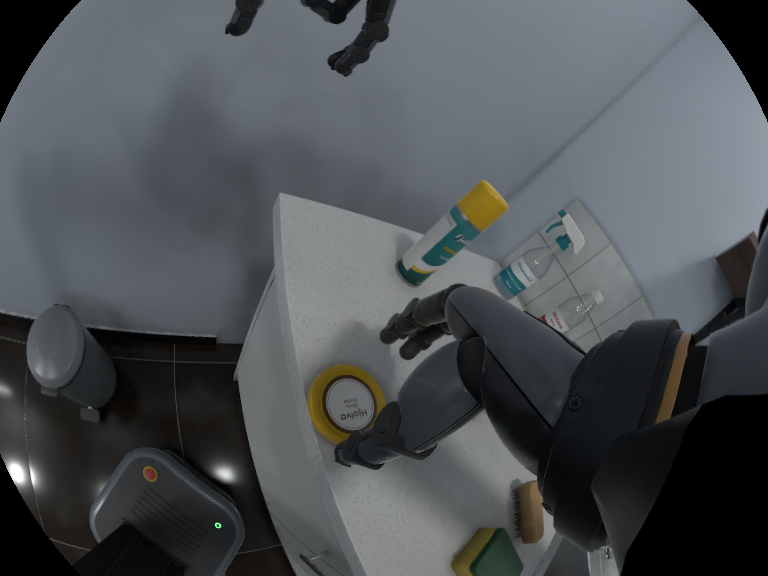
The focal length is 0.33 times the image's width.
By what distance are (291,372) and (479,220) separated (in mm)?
246

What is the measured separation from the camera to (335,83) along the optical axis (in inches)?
11.69

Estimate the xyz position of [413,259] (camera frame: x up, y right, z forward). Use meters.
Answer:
(0.037, 0.038, 0.321)

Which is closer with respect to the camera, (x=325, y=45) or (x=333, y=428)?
(x=333, y=428)

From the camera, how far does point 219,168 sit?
0.35 m

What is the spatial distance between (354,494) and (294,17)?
535 millimetres

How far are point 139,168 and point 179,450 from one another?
92.0cm

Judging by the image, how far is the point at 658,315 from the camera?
0.33m

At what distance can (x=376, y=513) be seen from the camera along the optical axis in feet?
0.48

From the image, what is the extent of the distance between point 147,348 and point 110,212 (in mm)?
688

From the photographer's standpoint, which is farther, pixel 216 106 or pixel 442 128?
pixel 442 128

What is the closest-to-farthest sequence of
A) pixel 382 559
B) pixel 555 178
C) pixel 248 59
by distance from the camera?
pixel 382 559, pixel 248 59, pixel 555 178

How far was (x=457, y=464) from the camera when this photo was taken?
0.22 m

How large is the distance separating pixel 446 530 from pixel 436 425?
207 millimetres

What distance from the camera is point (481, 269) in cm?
55.7

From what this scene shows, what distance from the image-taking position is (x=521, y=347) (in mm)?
64

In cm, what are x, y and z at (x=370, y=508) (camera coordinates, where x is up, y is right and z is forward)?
(-17.5, -1.1, 14.6)

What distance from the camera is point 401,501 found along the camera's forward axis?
16.2cm

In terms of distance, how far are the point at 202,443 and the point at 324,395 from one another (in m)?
0.93

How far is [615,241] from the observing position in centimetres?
42.5

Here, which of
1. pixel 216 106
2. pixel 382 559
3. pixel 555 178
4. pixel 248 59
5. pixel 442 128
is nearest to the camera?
pixel 382 559

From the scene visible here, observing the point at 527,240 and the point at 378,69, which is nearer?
the point at 378,69

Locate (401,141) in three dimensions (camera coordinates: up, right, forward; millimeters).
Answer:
(284, 34, 431)
